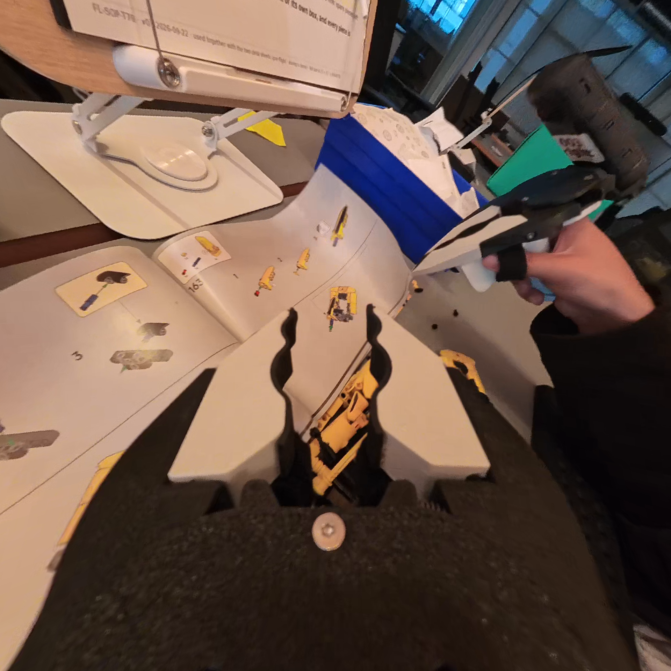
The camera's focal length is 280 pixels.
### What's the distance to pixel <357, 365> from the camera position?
Around 28.0 centimeters.

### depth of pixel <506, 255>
About 24.9 centimeters.

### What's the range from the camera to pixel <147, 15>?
Depth: 14.6 centimeters.

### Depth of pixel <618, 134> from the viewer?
Roughly 20.6 centimeters from the viewpoint.

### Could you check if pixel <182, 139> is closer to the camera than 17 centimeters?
no

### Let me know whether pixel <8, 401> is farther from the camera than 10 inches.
no

